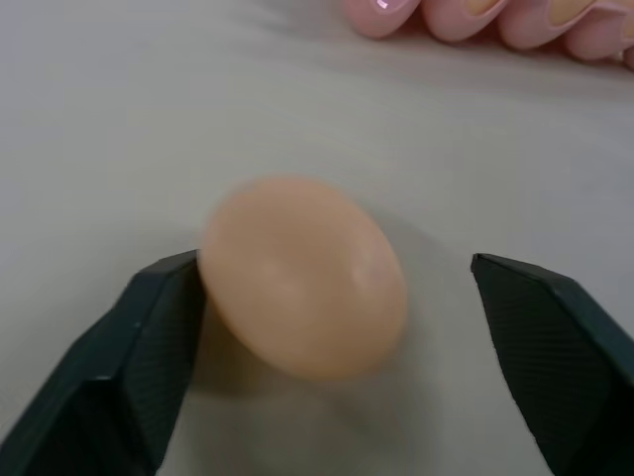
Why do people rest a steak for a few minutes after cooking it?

Resting helps the meat hold on to its juices when it is cut.

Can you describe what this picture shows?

A brownish egg sits on a pale surface between two dark gripper fingers, with part of a scalloped pink object at the top edge.

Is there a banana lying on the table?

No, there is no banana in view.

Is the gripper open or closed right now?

The gripper is open, with its two fingers spread apart.

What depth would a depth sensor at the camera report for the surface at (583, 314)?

0.065 meters

